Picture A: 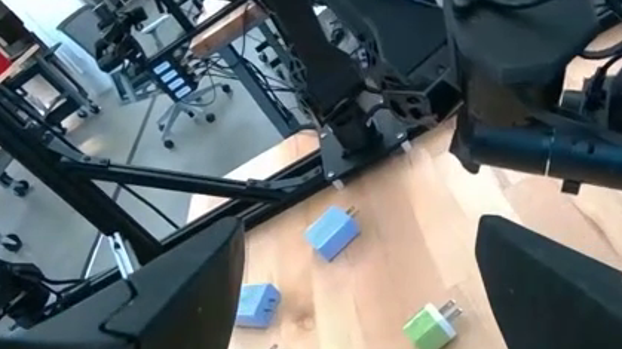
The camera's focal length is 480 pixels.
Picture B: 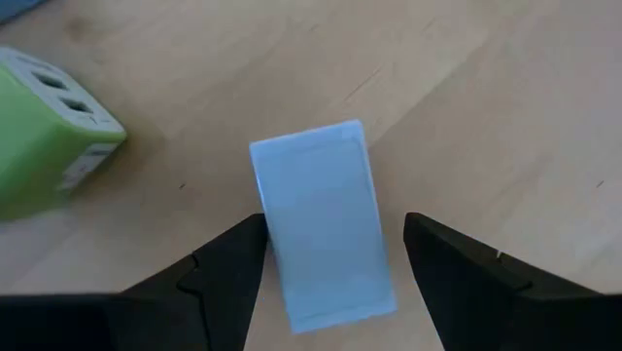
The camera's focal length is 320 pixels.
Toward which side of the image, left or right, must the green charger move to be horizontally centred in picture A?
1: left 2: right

1

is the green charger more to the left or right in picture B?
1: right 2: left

2

